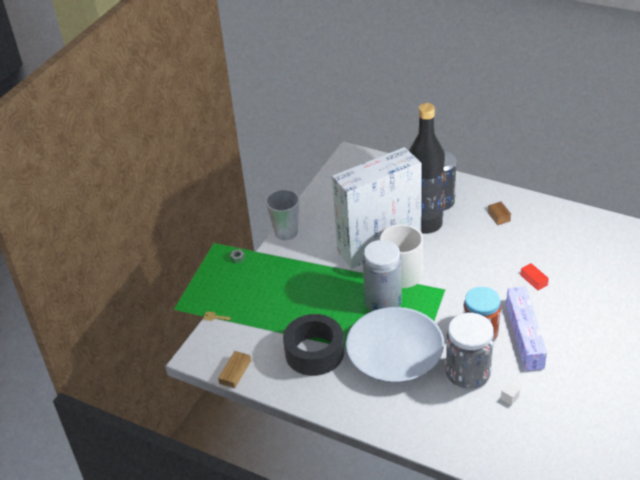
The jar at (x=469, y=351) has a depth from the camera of 1.76 metres.
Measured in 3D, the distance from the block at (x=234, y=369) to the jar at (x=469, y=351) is 0.44 metres.
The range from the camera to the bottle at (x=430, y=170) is 2.02 metres.
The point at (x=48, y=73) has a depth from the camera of 1.86 metres.
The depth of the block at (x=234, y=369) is 1.87 metres.
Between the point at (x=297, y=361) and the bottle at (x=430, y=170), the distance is 0.48 metres.
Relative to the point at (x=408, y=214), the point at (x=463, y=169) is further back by 1.39 metres.
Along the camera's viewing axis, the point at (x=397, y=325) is 1.94 metres out.
